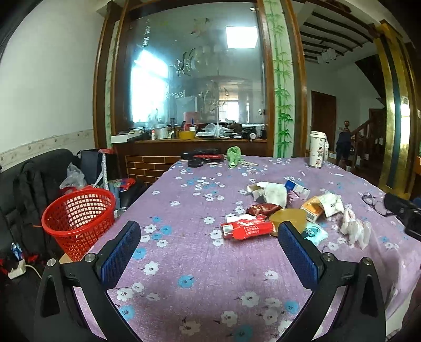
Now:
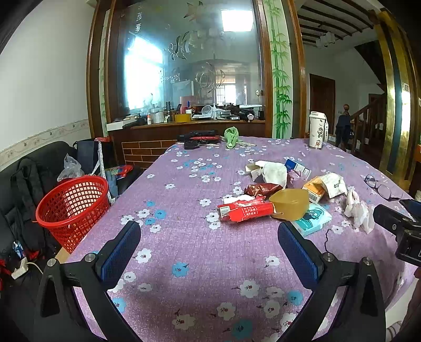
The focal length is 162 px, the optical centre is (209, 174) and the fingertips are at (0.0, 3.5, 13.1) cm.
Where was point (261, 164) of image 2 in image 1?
[262, 185]
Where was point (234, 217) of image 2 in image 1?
[237, 235]
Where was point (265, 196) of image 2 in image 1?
[266, 215]
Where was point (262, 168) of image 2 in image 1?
[263, 189]
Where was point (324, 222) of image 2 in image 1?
[320, 239]
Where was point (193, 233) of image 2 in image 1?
[197, 249]
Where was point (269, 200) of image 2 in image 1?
[269, 219]
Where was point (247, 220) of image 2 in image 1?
[249, 237]
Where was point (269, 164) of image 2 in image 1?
[270, 185]
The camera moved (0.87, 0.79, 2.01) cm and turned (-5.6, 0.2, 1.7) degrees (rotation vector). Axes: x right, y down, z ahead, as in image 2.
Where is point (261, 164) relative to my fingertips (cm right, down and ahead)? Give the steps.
Same point in image 1: (262, 185)
Lens distortion: small
With the camera's turn undone = (262, 185) rotated by (5.6, -0.2, -1.7) degrees = (261, 168)
Parallax in y = 168 - 164 = 4 px, too small to triangulate
Depth by eye ≈ 34.8 cm
Right of the camera ≈ 11.7 cm
Down from the camera ≈ -2.3 cm
From the fingertips = (right, down, depth) - fingertips = (11.7, -2.3, 34.8) - (0.0, 3.5, 13.1) = (11.7, -5.8, 21.7) cm
Would the fingertips close on that exact spot? no
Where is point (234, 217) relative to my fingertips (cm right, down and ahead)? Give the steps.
Same point in image 1: (237, 235)
Lens distortion: small
With the camera's turn undone = (237, 235) rotated by (5.6, -0.2, -1.7) degrees = (237, 217)
Parallax in x = 237 - 234 = 3 px, too small to triangulate
Depth by eye ≈ 21.7 cm
Right of the camera ≈ 3.5 cm
Down from the camera ≈ 5.9 cm
From the fingertips = (right, down, depth) - fingertips = (3.5, 5.9, 21.7) - (0.0, 3.5, 13.1) = (3.5, 2.4, 8.6) cm
Would the fingertips close on that exact spot? no
